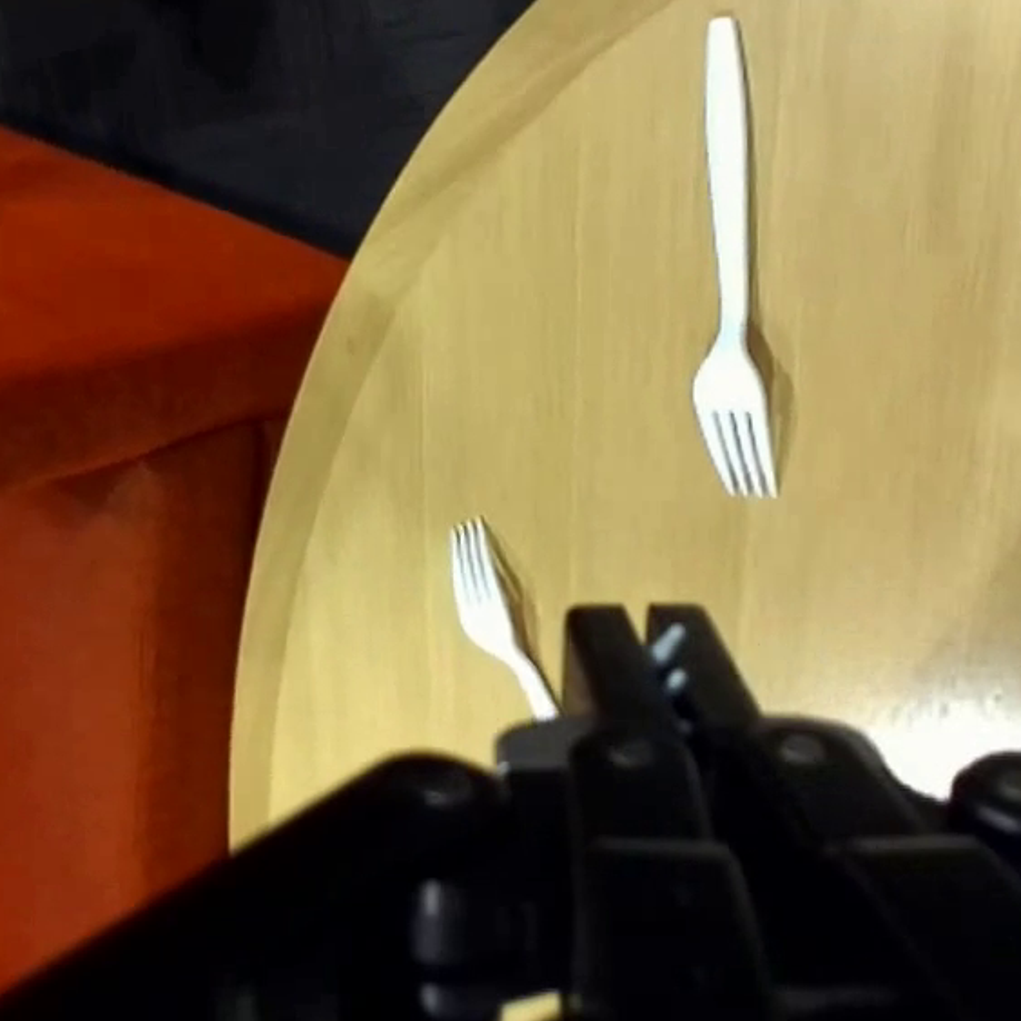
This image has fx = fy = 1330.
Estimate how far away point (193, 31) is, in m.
1.353
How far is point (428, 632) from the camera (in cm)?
59.9
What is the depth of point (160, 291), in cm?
95.2
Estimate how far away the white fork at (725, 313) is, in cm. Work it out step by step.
Physical size ≈ 14.4 cm
Opposite edges: (705, 67), (740, 495)
Size in pixels = √((740 - 705)² + (495 - 67)²) = 429 px
Distance from the camera = focal length × physical size / size in pixels = 1330 × 14.4 / 429 = 44.6 cm
